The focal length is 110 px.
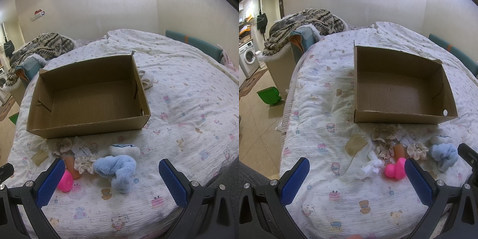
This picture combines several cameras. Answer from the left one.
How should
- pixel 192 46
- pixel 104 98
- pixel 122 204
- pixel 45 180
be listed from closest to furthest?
pixel 45 180 < pixel 122 204 < pixel 104 98 < pixel 192 46

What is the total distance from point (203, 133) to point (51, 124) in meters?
0.445

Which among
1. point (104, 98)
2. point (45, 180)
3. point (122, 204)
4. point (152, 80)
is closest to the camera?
point (45, 180)

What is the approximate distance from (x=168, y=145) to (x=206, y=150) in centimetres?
9.9

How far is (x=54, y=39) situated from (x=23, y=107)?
29.99 inches

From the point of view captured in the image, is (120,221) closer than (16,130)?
Yes

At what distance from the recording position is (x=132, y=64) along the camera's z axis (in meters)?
0.282

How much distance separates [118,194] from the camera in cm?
17.1

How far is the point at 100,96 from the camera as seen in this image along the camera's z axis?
0.341 metres

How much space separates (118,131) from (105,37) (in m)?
1.356

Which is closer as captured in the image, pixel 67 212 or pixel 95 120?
pixel 67 212

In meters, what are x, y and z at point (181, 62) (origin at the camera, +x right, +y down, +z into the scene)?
(0.410, -0.379, 0.600)

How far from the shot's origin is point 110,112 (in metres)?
0.318

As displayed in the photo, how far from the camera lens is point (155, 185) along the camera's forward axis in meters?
0.172

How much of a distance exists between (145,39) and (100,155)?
1.251 m

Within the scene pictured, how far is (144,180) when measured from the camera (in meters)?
0.187

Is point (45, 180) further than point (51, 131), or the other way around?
point (51, 131)

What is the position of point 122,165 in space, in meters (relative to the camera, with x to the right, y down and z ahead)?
(0.005, 0.070, 0.163)

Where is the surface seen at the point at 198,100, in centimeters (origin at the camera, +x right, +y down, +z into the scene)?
(28.8, -7.5, 33.5)

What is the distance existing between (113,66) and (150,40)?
3.364 ft

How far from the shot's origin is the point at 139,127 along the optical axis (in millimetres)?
273

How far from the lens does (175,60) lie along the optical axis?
2.084ft

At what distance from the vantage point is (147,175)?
19.3 centimetres
